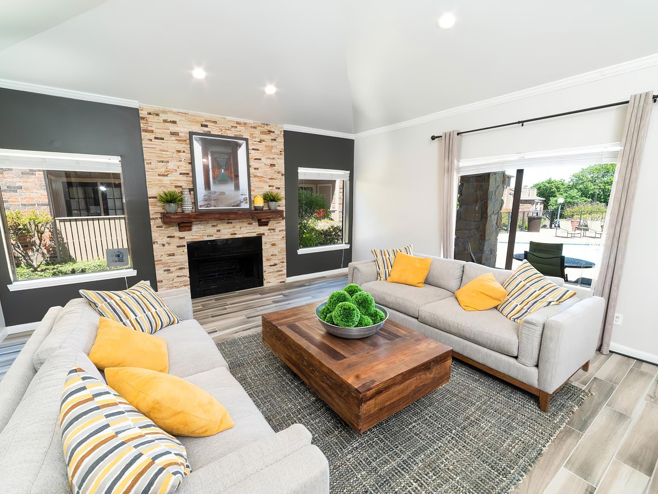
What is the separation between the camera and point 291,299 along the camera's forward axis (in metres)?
4.38

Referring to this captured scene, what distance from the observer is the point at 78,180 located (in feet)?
11.0

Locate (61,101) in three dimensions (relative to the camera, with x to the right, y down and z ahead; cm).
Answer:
(-302, -164, 315)

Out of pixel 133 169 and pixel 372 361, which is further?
pixel 133 169

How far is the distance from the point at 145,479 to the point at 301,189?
15.7 ft

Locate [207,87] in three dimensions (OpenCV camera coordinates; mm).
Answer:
(-1413, -1839, 3300)

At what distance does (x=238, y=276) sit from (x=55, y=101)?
3.10m

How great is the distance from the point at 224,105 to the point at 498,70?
3.23 m

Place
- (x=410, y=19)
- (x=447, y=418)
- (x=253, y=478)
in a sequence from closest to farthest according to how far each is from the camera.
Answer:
1. (x=253, y=478)
2. (x=447, y=418)
3. (x=410, y=19)

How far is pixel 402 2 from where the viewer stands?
2353 millimetres

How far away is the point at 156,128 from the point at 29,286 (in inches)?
94.4

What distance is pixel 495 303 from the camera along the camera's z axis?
2.72 m

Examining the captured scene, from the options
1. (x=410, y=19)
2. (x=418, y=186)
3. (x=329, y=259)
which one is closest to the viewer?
(x=410, y=19)

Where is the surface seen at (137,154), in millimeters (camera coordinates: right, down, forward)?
(-2502, -1199, 3667)

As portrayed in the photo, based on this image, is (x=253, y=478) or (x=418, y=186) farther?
(x=418, y=186)

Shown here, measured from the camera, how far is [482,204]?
161 inches

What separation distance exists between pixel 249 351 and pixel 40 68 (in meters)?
3.39

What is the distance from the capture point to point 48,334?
160cm

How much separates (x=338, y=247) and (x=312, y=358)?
391cm

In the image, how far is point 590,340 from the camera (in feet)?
7.90

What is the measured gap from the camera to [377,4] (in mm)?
2409

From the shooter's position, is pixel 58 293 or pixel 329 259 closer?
pixel 58 293

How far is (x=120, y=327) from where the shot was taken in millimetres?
1728
